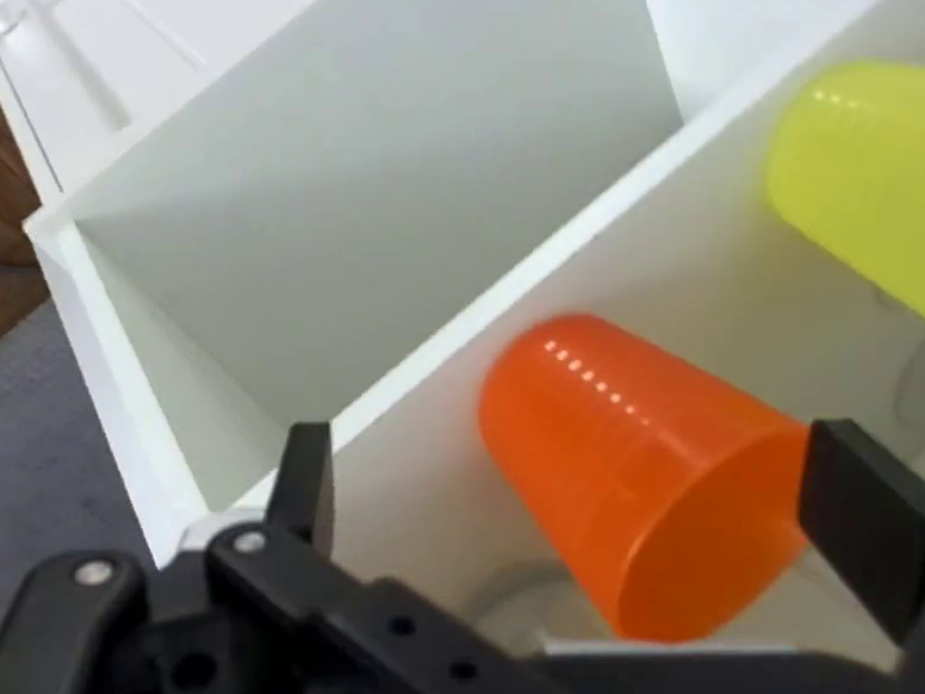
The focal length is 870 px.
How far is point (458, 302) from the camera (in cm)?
58.0
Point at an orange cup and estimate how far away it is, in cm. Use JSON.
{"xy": [645, 458], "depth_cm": 21.7}
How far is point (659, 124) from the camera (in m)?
0.58
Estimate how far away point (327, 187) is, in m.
0.50
